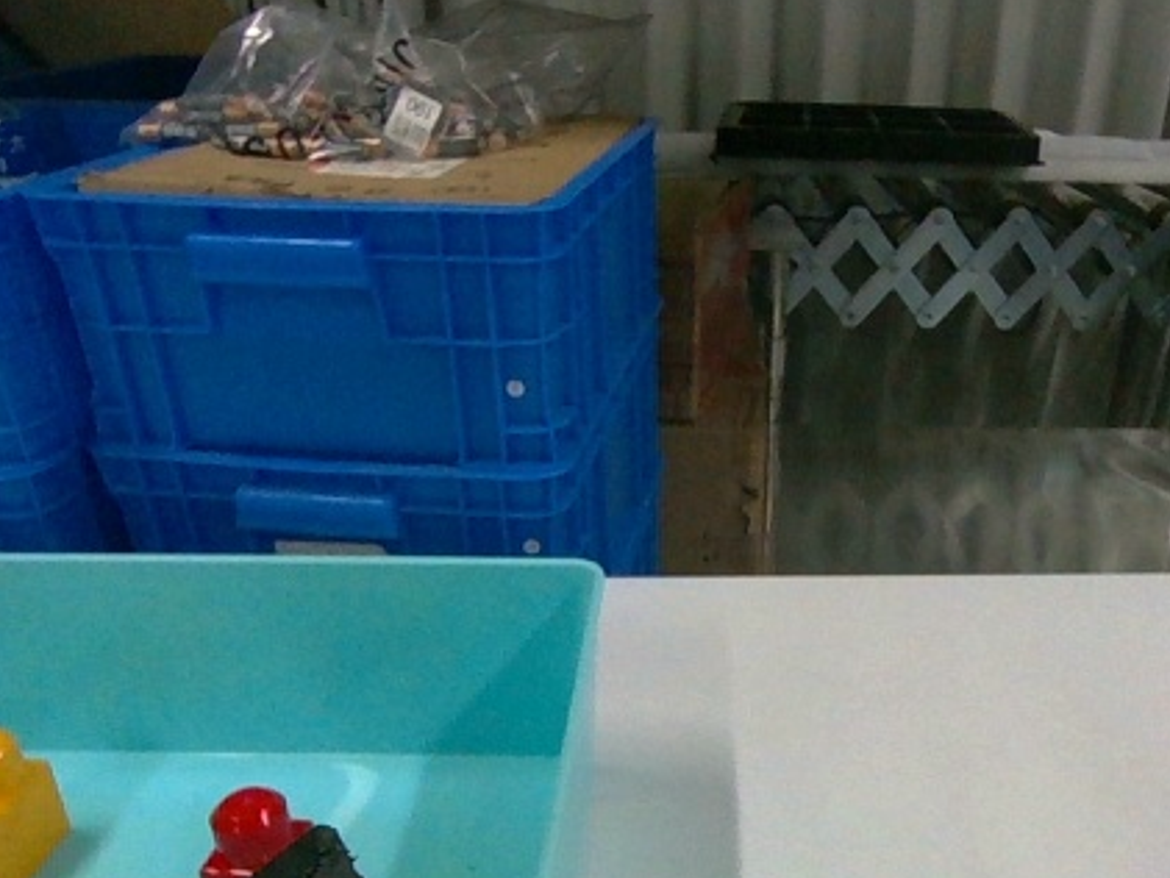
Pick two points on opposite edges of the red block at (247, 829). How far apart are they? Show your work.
Actual size ~ 3.7 cm
Edge pixels: (201, 870), (283, 799)
Apparent size = sqrt((283 - 201)**2 + (870 - 799)**2) = 108 px
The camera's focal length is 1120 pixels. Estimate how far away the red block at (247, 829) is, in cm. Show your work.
Depth = focal length * actual size / apparent size = 1120 * 3.7 / 108 = 38.4 cm
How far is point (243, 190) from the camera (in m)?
0.703
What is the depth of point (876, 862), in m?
0.470
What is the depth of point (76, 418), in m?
0.708
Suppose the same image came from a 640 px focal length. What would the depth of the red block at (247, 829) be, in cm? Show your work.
Depth = focal length * actual size / apparent size = 640 * 3.7 / 108 = 21.9 cm
